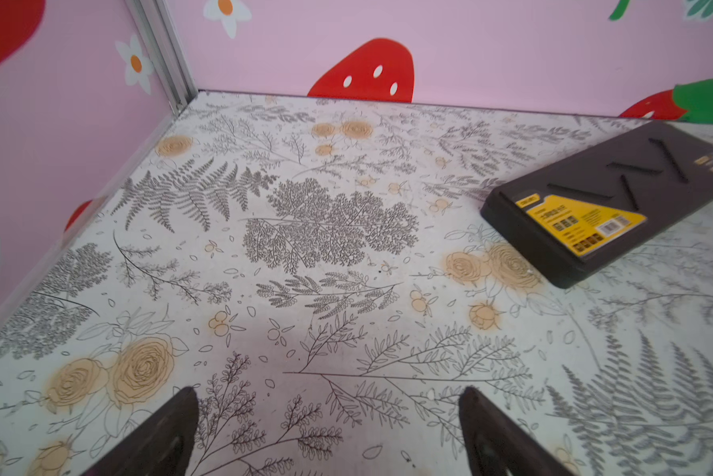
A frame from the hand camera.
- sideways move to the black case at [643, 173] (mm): right: 284
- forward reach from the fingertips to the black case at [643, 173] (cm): 17.8
